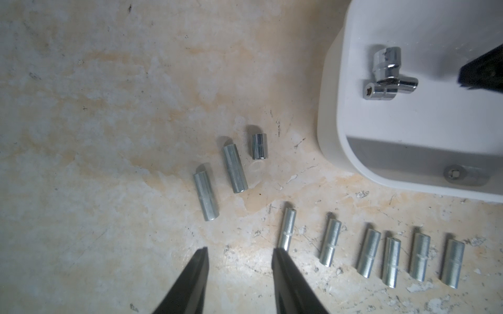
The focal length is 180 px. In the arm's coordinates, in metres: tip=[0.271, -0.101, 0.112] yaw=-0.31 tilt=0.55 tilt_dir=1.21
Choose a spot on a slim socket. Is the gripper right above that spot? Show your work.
Slim socket: at (371, 243)
Where the gripper would land: (242, 213)
Offset right in the picture ≈ 0.140 m
Offset up in the picture ≈ -0.030 m
Picture right, in the arm's axes = (cos(yaw), sin(yaw)) = (cos(-0.31), sin(-0.31)) = (0.952, -0.305)
Picture up, in the arm's axes = (-sin(yaw), cos(yaw)) = (0.305, 0.952)
Move = offset right × picture right + offset up × picture up = 0.140 × (0.952, -0.305) + (-0.030) × (0.305, 0.952) = (0.124, -0.071) m
Goal = tip + move = (0.271, -0.101) + (0.124, -0.071) = (0.395, -0.172) m
Distance to move = √(0.124² + (-0.071)²) = 0.143 m
Lined up (within 0.02 m)? 0.143 ≥ 0.02, so no
